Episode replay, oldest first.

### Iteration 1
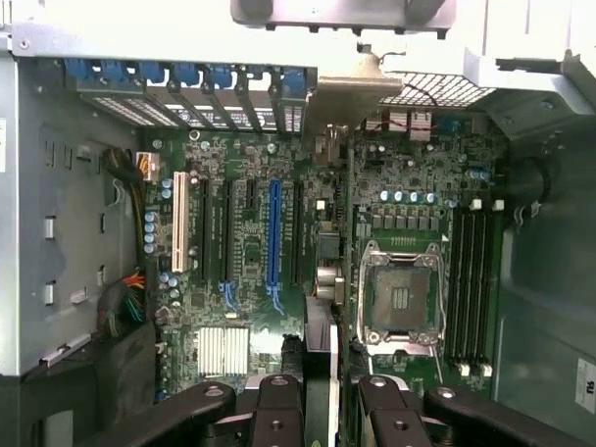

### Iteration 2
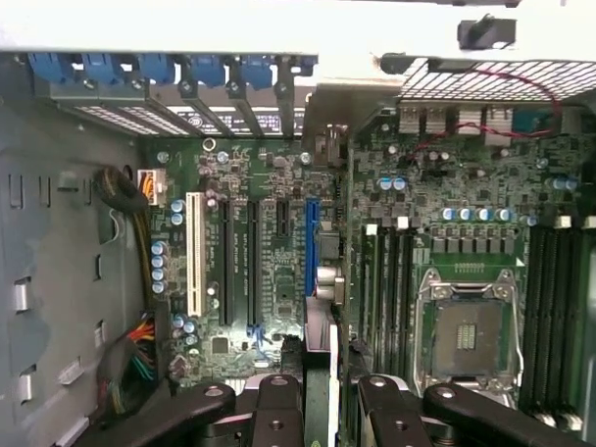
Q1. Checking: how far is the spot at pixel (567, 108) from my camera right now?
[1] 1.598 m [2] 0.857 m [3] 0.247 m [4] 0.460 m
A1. 3

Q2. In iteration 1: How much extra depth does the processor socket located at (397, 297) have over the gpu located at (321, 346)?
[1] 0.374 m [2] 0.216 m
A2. 2

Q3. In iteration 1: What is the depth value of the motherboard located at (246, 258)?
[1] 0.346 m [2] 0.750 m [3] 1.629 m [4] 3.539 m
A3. 1

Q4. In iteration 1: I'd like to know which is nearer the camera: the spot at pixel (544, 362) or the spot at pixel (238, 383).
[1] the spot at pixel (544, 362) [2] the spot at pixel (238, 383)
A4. 1

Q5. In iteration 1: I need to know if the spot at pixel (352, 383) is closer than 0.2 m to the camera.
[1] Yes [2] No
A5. 1

